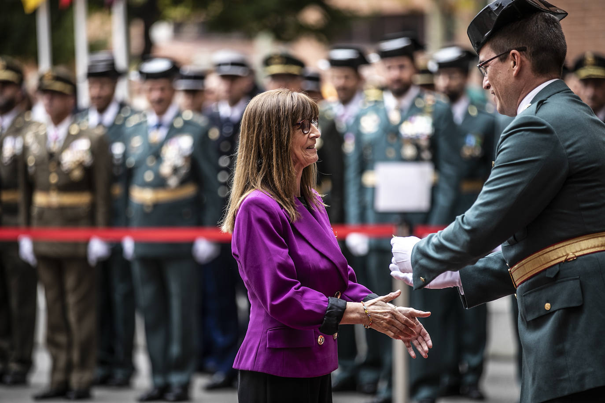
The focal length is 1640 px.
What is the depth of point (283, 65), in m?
14.31
